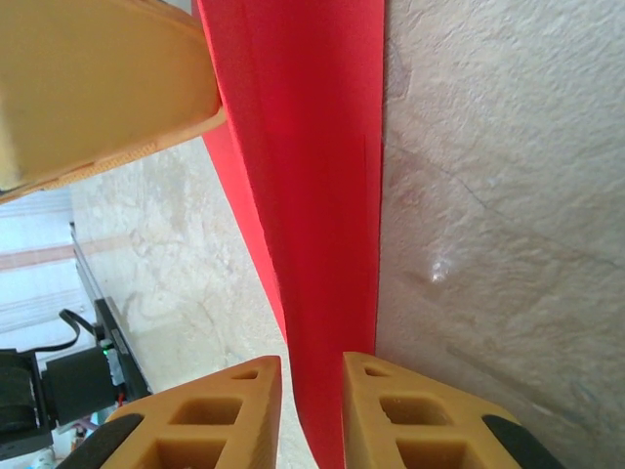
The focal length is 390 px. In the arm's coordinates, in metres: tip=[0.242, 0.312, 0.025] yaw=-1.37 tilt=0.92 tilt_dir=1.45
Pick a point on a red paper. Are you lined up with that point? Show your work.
Red paper: at (296, 155)
Going straight down, the gripper lands at: (313, 370)
Offset right in the image ~ -0.004 m
Offset up in the image ~ 0.052 m
Image right, in the arm's axes = (cos(yaw), sin(yaw)) = (cos(-1.37), sin(-1.37)) = (0.199, -0.980)
Image up, in the arm's axes = (-sin(yaw), cos(yaw)) = (0.980, 0.199)
Move = offset right * image right + offset up * image up = -0.004 * (0.199, -0.980) + 0.052 * (0.980, 0.199) = (0.050, 0.014) m
Goal = tip + move = (0.242, 0.312) + (0.050, 0.014) = (0.292, 0.326) m
Distance to move = sqrt(0.050**2 + 0.014**2) = 0.052 m
Lined up (within 0.02 m)? 0.052 >= 0.02, so no
